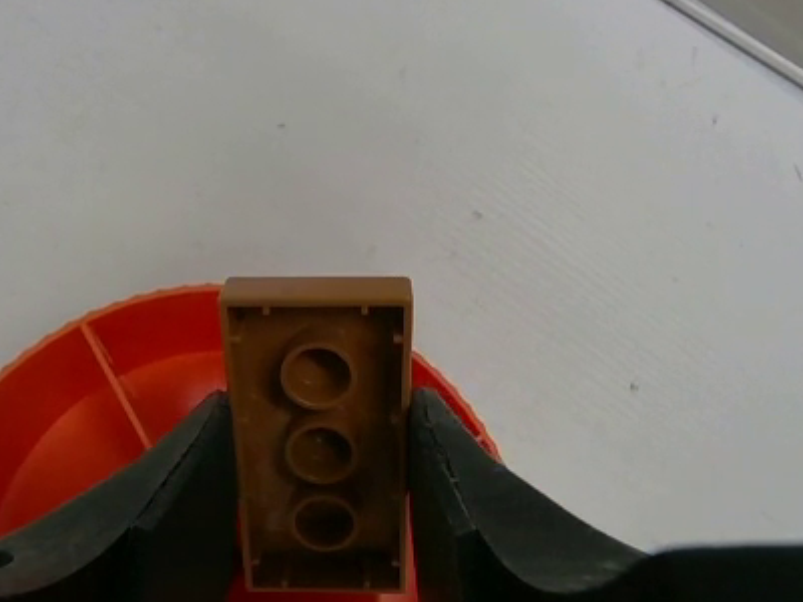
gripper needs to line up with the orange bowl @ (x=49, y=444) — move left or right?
left

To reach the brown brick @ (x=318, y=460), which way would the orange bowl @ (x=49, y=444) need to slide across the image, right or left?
right

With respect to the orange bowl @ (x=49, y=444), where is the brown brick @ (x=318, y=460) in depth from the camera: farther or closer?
closer

